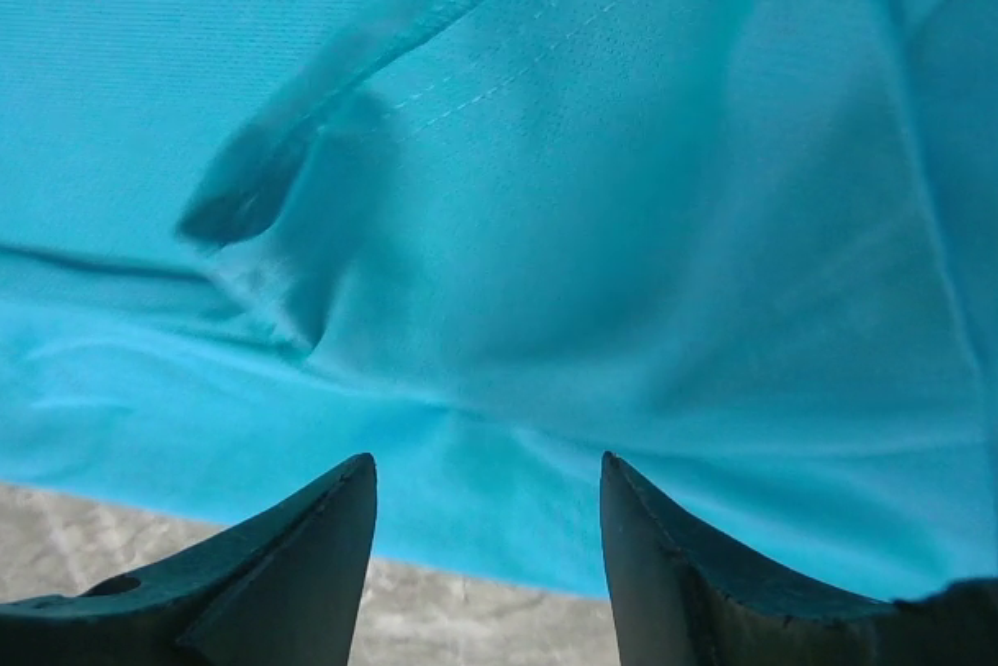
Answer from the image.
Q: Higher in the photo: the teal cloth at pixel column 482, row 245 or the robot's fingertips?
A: The teal cloth at pixel column 482, row 245 is higher in the photo.
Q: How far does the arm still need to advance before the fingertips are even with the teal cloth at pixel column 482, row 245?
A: 44 millimeters in the pointing direction.
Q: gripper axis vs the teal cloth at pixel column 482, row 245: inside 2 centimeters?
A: No.
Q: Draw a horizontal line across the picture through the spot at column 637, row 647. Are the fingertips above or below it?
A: In the picture, the fingertips are above the spot at column 637, row 647.
